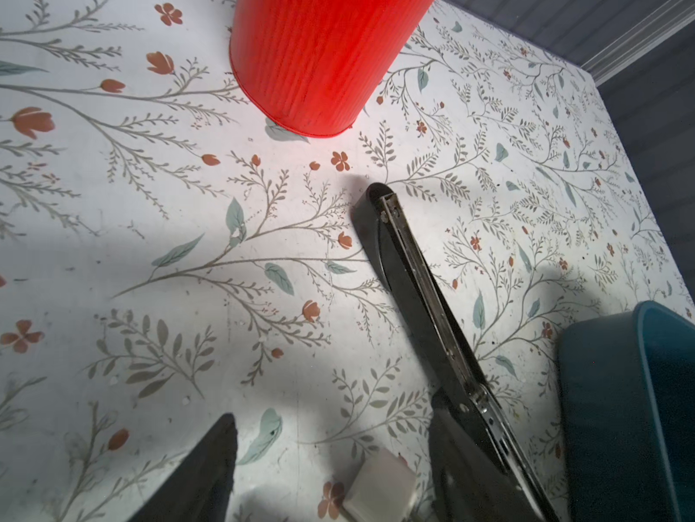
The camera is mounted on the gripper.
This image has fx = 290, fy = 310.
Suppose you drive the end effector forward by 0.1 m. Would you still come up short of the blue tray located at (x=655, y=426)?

No

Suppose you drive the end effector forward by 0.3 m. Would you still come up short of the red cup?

No

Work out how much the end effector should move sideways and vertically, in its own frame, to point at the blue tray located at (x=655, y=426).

Right 0.213 m and down 0.089 m

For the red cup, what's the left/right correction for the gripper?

Left 0.008 m

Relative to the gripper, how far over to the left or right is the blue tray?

Right 0.213 m

